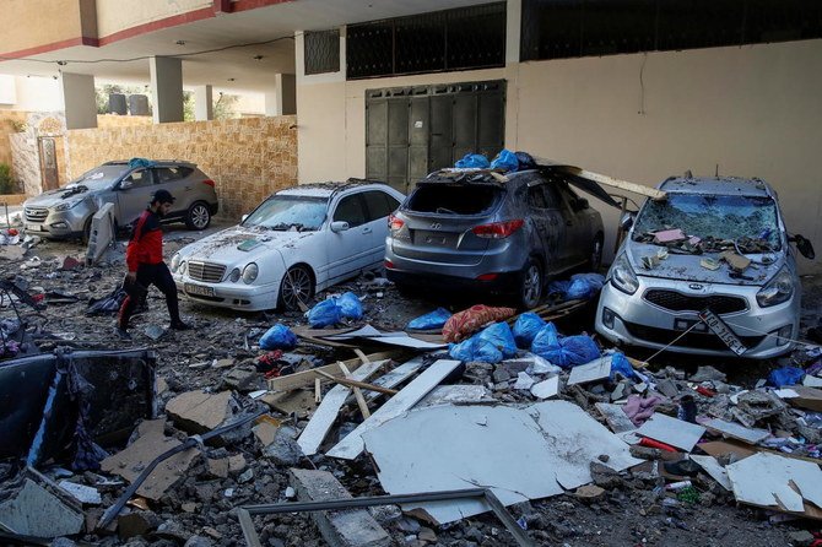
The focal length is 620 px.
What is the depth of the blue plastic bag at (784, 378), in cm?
598.0
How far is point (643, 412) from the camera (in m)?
5.28
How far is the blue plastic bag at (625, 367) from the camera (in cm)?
593.0
